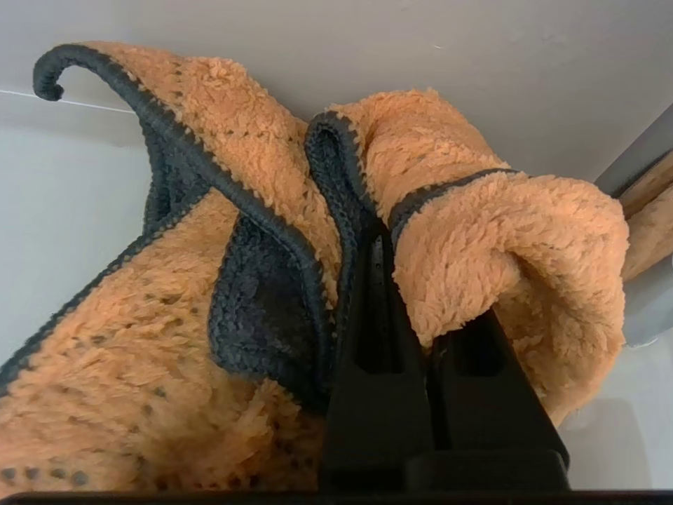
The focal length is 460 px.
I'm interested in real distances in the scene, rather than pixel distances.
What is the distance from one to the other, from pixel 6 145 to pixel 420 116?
0.376 feet

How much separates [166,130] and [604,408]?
0.136 meters

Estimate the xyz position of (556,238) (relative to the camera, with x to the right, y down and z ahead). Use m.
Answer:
(0.045, -0.003, 0.089)

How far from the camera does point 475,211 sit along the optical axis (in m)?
0.095

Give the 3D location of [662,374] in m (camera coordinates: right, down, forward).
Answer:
(0.090, 0.034, 0.119)

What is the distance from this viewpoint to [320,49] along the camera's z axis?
14.2cm

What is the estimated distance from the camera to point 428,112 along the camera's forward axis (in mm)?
136

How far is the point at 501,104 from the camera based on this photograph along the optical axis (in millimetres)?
156

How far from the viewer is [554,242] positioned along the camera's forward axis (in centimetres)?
9.0

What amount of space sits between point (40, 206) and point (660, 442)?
173 millimetres

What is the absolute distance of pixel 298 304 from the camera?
4.73 inches

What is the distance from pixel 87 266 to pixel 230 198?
0.128ft

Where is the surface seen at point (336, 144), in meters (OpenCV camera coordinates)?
(0.000, -0.032, 0.134)

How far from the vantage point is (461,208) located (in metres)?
0.097

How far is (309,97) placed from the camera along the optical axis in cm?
15.6

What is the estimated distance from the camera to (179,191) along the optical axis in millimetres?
130

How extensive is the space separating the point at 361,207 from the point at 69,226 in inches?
2.96
